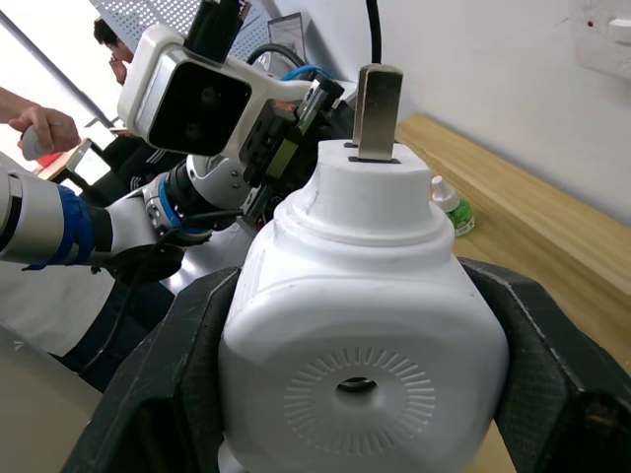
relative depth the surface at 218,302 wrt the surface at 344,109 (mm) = -113
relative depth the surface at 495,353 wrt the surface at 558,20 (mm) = -270
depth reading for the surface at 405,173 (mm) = 70
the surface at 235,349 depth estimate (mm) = 68
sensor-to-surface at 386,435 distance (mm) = 79
